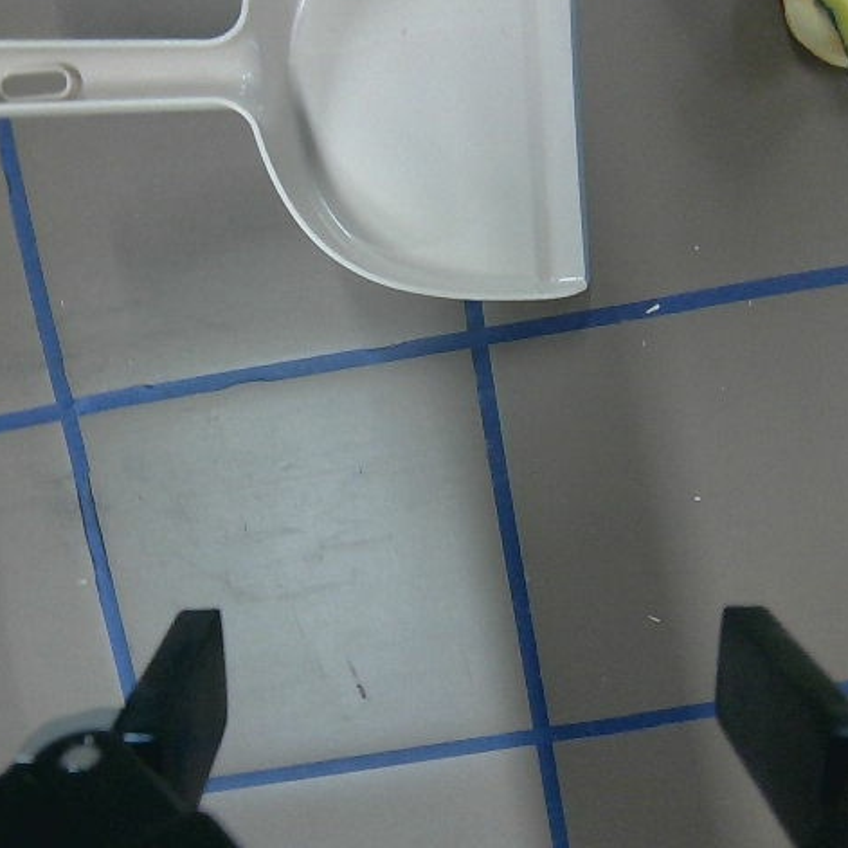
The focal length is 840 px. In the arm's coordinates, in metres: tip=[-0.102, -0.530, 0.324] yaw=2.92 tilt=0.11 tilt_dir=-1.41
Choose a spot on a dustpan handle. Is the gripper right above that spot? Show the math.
Dustpan handle: at (4, 78)
Going straight down, the gripper lands at: (470, 425)
Offset right in the image ≈ -0.208 m
Offset up in the image ≈ 0.169 m
Image right, in the arm's axes = (cos(yaw), sin(yaw)) = (cos(2.92), sin(2.92)) = (-0.976, 0.220)
Image up, in the arm's axes = (-sin(yaw), cos(yaw)) = (-0.220, -0.976)
Move = offset right × image right + offset up × image up = -0.208 × (-0.976, 0.220) + 0.169 × (-0.220, -0.976) = (0.166, -0.211) m
Target = tip + move = (-0.102, -0.530) + (0.166, -0.211) = (0.064, -0.741) m
Distance to move = √(0.166² + (-0.211)²) = 0.268 m
Lined up (within 0.02 m)? 0.268 ≥ 0.02, so no
